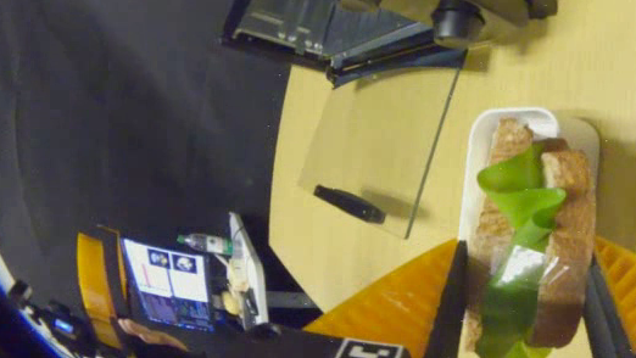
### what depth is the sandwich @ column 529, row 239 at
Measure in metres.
Roughly 0.113 metres from the viewpoint.

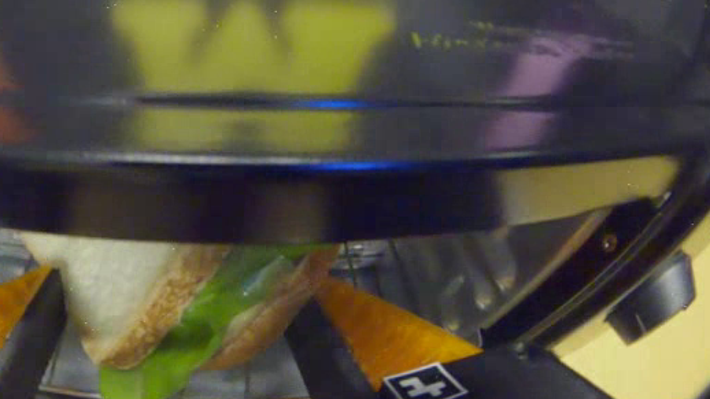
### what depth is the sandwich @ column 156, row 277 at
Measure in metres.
Roughly 0.104 metres from the viewpoint.

